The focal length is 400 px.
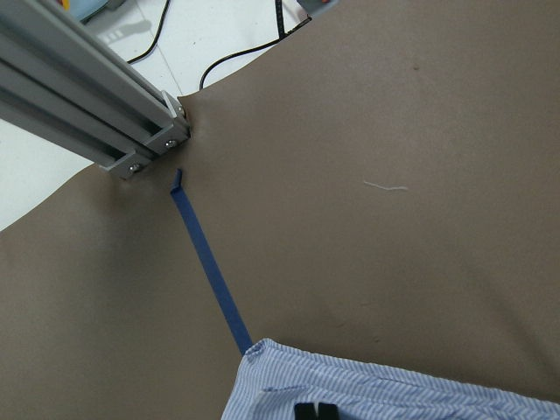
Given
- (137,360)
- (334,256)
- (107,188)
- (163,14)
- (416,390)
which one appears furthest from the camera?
(163,14)

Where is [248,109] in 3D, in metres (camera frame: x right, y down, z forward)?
(-0.024, -0.072, 0.296)

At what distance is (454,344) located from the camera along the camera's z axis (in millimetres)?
222

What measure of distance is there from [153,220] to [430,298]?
7.73 inches

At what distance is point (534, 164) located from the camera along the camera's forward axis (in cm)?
23.3

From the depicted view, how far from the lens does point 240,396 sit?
0.782 ft

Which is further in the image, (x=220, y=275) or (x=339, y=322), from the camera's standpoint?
(x=220, y=275)

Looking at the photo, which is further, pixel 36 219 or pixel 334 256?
pixel 36 219

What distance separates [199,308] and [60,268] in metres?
0.125

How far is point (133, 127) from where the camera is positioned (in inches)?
10.43

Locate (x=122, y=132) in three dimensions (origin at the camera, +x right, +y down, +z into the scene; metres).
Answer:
(-0.105, -0.050, 0.268)

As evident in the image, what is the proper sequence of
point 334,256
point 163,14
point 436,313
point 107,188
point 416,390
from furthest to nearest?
1. point 163,14
2. point 107,188
3. point 334,256
4. point 436,313
5. point 416,390

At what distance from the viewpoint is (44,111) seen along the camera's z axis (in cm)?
22.6

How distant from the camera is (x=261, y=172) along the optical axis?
282 millimetres

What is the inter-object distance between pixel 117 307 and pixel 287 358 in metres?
0.134

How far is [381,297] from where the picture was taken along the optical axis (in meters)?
0.240

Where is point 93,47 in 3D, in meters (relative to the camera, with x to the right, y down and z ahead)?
(-0.099, -0.085, 0.212)

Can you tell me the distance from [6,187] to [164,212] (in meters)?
0.321

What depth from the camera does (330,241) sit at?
0.257m

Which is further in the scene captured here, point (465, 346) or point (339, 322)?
point (339, 322)

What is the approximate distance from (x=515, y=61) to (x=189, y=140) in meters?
0.224

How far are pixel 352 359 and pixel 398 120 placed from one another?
0.152 metres

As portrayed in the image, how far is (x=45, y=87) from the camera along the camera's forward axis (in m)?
0.210
